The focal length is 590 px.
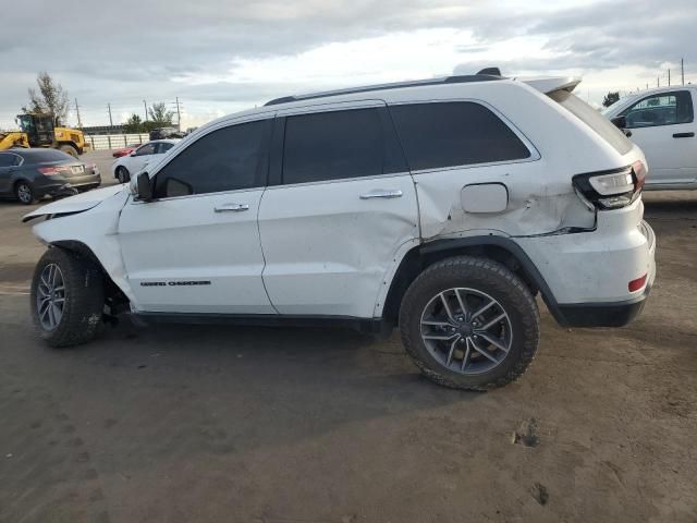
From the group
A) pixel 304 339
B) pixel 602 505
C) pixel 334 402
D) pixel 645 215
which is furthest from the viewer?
pixel 645 215

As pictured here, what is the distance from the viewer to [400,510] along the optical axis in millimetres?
2639

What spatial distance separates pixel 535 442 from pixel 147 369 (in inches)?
110

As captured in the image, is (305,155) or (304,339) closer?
(305,155)

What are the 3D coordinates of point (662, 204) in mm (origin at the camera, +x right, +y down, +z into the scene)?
(5214, -949, 9844)

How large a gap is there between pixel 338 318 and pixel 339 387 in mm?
447

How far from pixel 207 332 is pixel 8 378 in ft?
4.92

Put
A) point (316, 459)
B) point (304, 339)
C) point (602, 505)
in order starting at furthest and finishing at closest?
1. point (304, 339)
2. point (316, 459)
3. point (602, 505)

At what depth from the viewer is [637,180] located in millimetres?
3416

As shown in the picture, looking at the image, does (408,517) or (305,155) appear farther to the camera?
(305,155)

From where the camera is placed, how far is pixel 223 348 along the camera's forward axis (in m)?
4.71

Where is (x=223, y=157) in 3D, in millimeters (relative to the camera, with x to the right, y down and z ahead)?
(-881, -735, 4191)

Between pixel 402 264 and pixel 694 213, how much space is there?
726 centimetres

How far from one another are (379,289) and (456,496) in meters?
1.39

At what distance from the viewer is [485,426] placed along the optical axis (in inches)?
129

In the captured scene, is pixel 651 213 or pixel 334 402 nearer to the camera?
pixel 334 402

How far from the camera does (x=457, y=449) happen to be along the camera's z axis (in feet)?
10.1

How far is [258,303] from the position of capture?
162 inches

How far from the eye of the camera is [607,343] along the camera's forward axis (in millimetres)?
4273

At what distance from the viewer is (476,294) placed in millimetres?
3564

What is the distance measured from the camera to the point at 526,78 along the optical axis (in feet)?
12.3

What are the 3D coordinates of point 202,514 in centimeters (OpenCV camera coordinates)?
(-67, 115, 270)

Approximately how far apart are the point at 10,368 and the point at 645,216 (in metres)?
8.35
